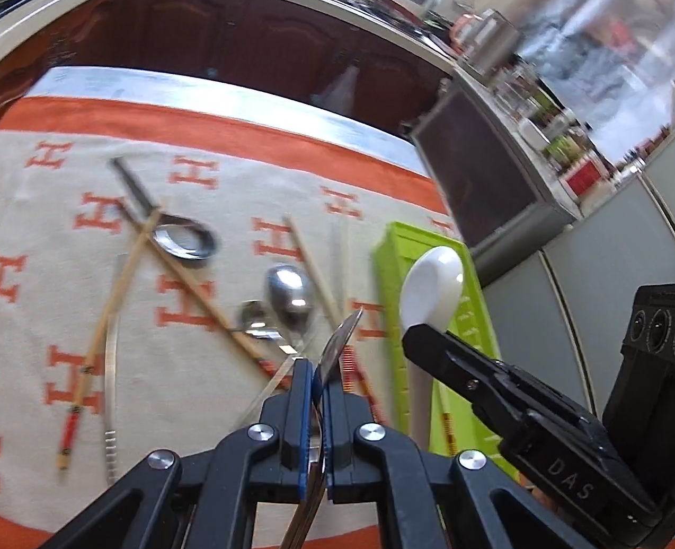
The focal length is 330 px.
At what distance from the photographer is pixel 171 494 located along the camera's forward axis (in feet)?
0.18

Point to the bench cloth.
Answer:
[7,210]

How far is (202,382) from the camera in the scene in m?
0.21

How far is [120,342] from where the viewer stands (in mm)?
195

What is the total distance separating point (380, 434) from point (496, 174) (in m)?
0.91

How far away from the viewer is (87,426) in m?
0.15

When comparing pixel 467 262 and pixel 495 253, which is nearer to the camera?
pixel 467 262

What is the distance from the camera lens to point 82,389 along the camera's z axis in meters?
0.16

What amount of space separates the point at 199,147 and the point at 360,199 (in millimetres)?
207

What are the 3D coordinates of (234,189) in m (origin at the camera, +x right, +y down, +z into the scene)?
(-0.105, -0.088, 0.316)

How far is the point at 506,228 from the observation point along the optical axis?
764mm

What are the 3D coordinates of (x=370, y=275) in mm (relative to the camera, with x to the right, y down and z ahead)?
(35, 1, 345)

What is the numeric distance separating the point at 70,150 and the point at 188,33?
2.446 feet

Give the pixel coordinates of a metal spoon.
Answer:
(335, 349)

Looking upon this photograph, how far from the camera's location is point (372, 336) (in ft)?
1.01

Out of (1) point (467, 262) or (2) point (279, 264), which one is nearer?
(2) point (279, 264)

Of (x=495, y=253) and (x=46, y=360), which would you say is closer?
(x=46, y=360)

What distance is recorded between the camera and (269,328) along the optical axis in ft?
0.85

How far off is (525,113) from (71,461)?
4.188 ft
